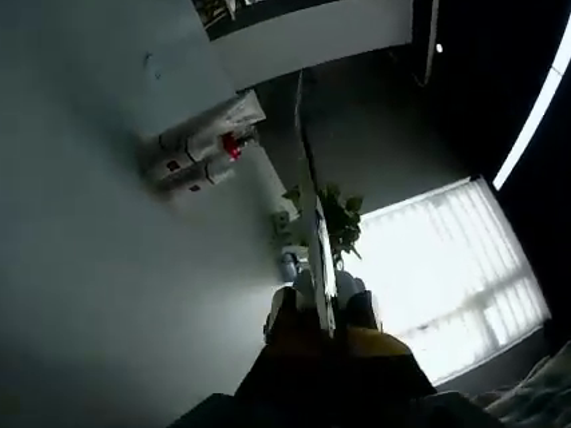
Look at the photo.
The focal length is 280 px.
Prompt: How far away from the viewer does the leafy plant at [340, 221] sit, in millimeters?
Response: 1133 millimeters

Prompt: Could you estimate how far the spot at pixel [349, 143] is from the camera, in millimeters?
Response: 2909 millimeters

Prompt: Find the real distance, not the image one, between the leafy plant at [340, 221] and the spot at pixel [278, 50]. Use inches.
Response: 84.5 inches

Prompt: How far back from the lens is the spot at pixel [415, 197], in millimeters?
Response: 2536 millimeters

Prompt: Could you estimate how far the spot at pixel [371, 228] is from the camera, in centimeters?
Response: 255.7 centimeters

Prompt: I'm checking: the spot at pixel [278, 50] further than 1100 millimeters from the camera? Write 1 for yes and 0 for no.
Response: 1

